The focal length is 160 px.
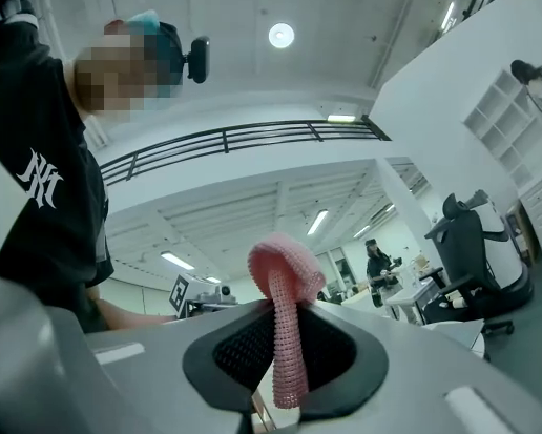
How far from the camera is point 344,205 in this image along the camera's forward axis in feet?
14.05

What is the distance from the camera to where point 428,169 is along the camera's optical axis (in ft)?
6.95

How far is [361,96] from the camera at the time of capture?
13.093ft

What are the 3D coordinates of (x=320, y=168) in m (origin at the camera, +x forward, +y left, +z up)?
(2.270, -0.756, 0.746)

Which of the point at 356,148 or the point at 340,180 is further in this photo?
the point at 340,180

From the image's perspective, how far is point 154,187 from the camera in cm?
182.8

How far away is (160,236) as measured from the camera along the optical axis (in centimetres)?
287.9

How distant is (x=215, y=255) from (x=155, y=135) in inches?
136.80

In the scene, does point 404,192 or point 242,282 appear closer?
point 404,192

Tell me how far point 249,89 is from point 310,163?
302.4cm

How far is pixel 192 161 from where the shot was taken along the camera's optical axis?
207.5 centimetres

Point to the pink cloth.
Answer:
(285,304)

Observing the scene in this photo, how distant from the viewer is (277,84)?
142.22 inches

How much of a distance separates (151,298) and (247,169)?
5.03 meters

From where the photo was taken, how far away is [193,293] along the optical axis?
0.837 ft

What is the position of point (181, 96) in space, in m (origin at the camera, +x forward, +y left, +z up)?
(2.780, 2.053, 2.640)

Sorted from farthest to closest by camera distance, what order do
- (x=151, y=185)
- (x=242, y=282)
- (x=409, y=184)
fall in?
(x=242, y=282), (x=409, y=184), (x=151, y=185)

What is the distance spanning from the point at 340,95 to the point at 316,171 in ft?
12.09
